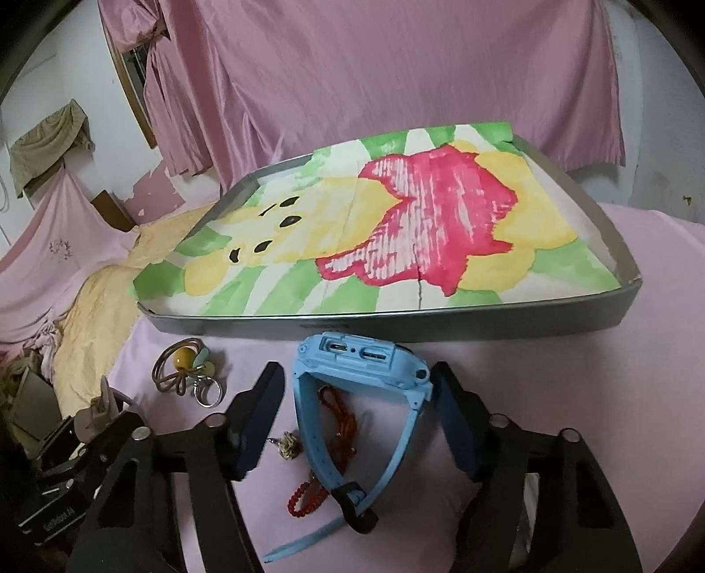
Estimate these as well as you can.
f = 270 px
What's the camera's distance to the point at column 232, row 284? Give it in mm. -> 208mm
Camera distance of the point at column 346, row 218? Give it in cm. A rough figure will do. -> 23cm
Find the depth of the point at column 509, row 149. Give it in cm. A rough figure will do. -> 23cm
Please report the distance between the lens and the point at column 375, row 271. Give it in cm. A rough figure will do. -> 17cm
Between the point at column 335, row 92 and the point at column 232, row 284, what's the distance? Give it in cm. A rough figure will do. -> 81cm
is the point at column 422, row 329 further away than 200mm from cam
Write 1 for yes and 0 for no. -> 0
